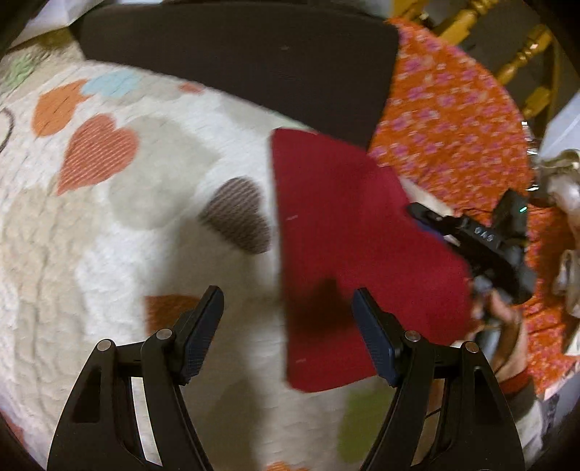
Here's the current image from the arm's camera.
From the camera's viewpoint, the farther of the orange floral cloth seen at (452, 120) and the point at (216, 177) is the orange floral cloth seen at (452, 120).
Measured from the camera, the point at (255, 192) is 23 cm away.
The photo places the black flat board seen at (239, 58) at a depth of 25 cm.
